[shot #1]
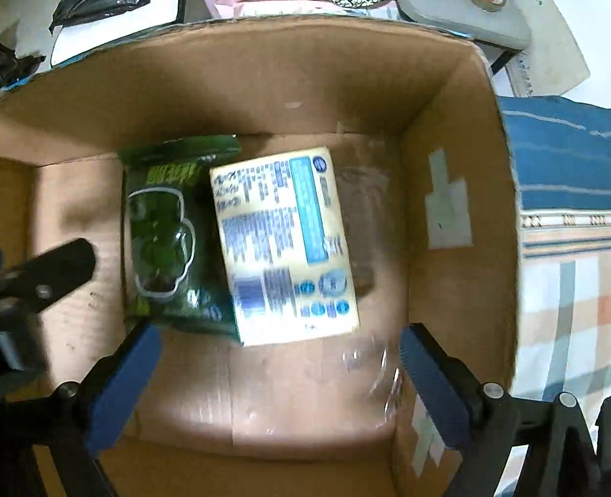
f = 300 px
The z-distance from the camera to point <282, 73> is 4.5 inches.
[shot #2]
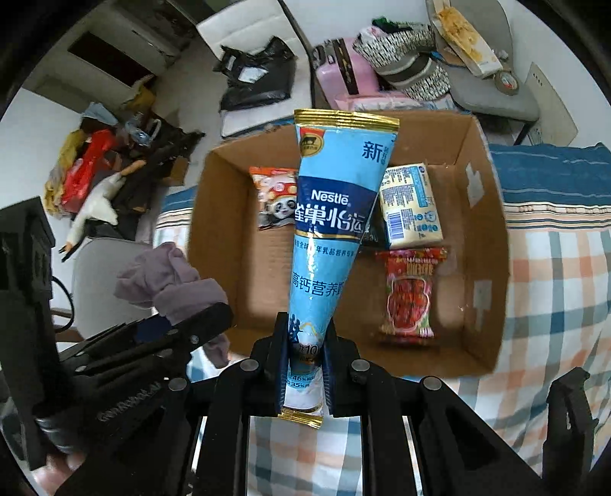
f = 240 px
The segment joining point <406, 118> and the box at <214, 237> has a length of 9.6 inches.
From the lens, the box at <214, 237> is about 10.3 inches away.
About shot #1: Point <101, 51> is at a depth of 3.2 inches.
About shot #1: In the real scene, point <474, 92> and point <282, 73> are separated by 3.2 inches, point to point.
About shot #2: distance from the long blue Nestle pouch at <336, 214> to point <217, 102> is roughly 84.8 inches
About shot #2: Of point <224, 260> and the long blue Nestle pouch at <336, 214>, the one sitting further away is point <224, 260>.
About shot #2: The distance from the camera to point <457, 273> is 8.7 inches.
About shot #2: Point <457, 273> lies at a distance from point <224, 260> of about 10.7 inches.
